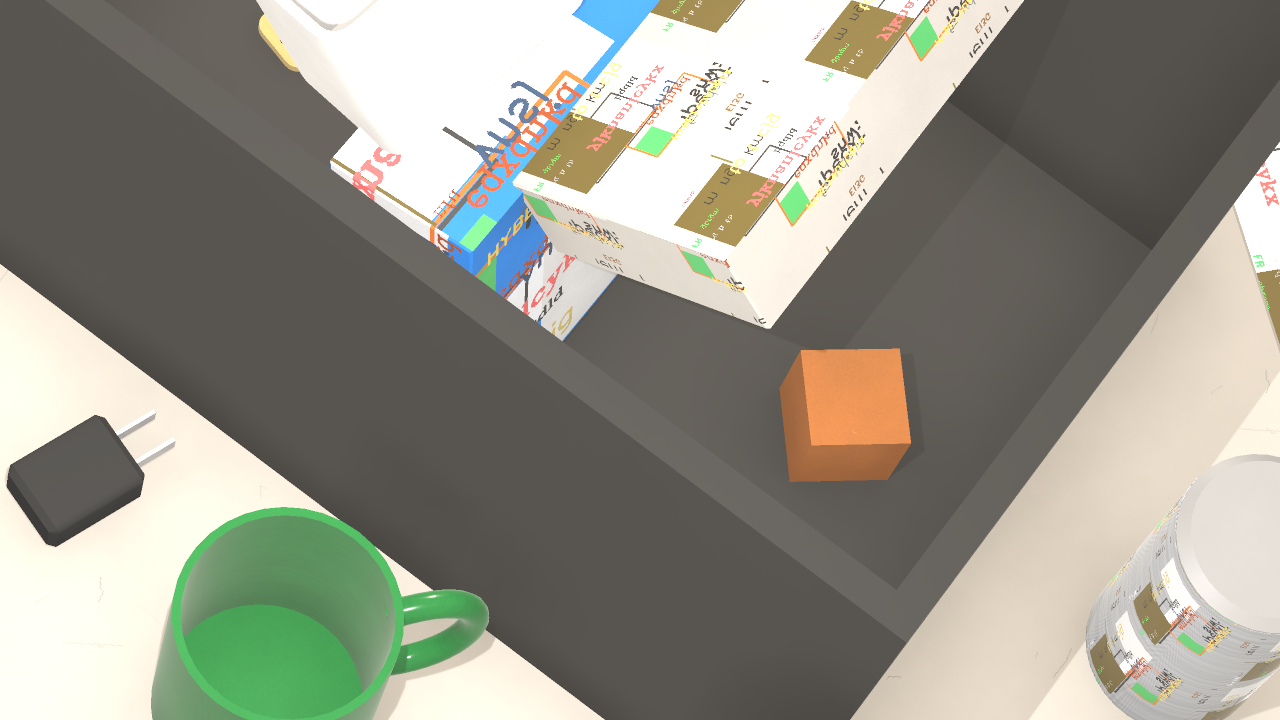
d(the cube at (844,415), the charger at (80,477)): 1 foot
d(the mug at (296,624), point (1112,515)): 1 foot
d(point (358,562), point (1129,167)): 1 foot
d(point (1184,67), point (622,588)): 1 foot
depth of the mug at (296,624): 5 feet
estimated depth of the charger at (80,477): 5 feet
